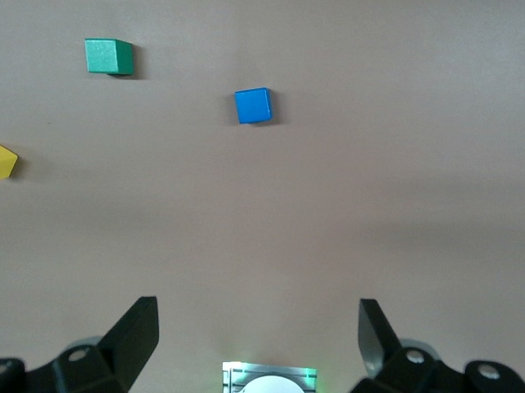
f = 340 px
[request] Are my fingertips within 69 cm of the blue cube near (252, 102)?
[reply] Yes
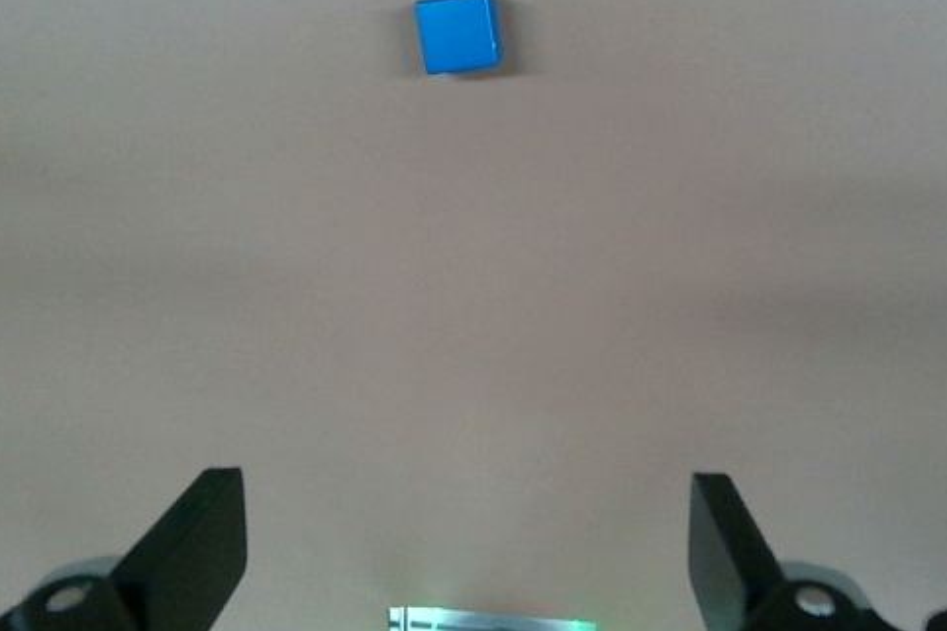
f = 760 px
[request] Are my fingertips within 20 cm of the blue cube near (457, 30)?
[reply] No
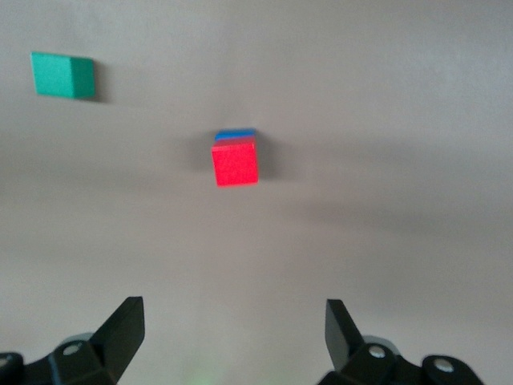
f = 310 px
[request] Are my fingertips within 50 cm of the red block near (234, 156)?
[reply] Yes
